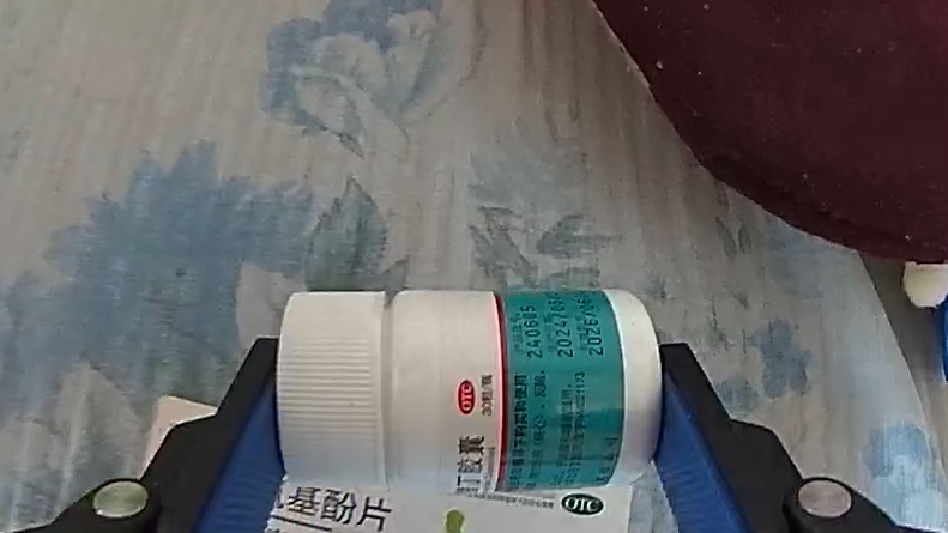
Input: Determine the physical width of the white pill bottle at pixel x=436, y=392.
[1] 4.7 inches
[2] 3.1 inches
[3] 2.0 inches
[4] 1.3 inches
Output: 4
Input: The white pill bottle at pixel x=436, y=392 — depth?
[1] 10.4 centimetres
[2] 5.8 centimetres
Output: 1
